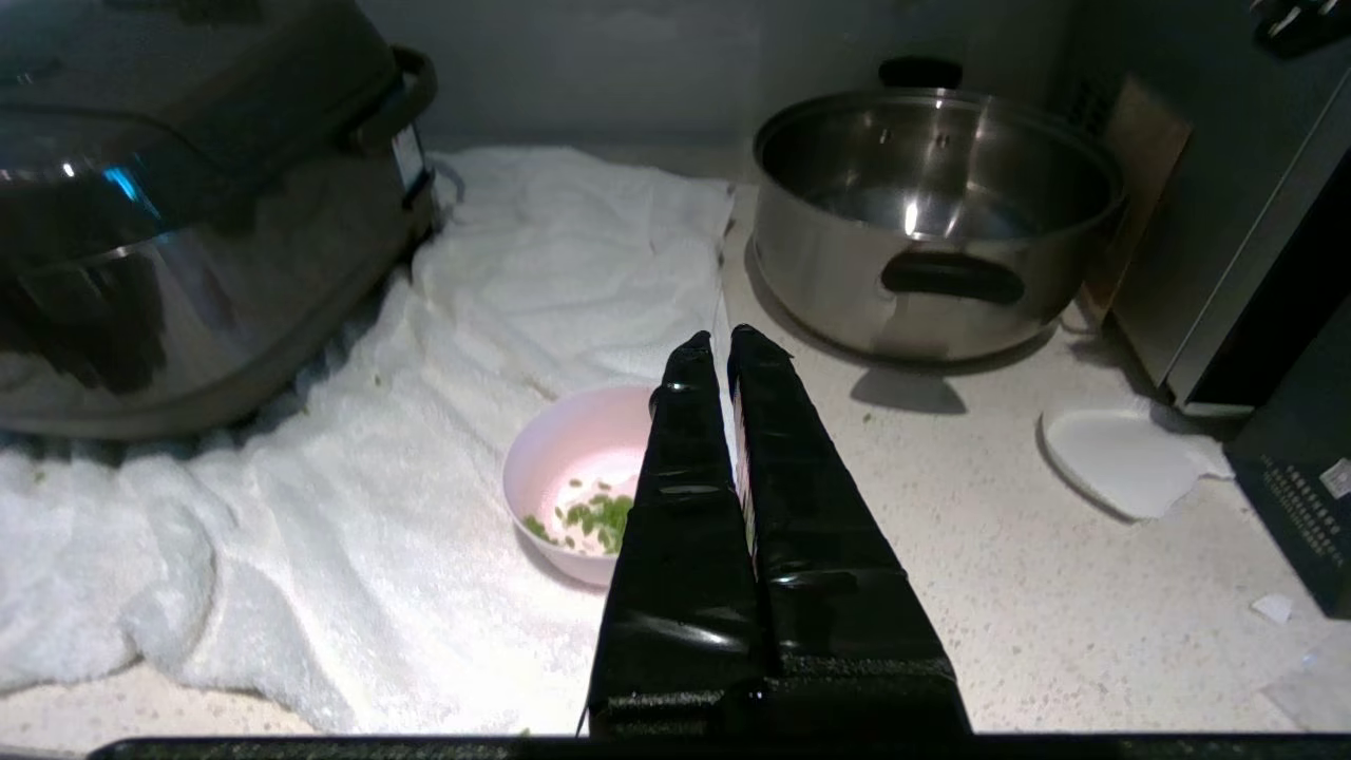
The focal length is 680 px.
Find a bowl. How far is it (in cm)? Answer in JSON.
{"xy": [574, 457], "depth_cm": 39.8}
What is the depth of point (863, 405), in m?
0.45
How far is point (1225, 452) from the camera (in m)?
0.41
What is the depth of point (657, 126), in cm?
68.6
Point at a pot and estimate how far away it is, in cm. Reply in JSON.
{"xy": [945, 198], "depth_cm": 56.6}
